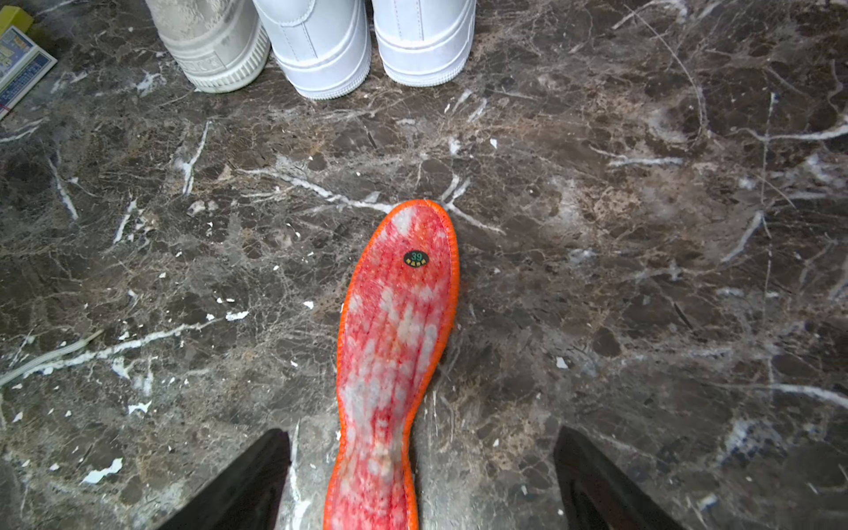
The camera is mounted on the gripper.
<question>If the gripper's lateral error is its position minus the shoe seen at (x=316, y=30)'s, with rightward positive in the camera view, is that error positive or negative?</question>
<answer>Positive.</answer>
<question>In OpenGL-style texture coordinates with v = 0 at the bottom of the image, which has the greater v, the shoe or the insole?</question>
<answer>The shoe.</answer>
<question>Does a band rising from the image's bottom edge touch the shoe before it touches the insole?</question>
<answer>No.</answer>
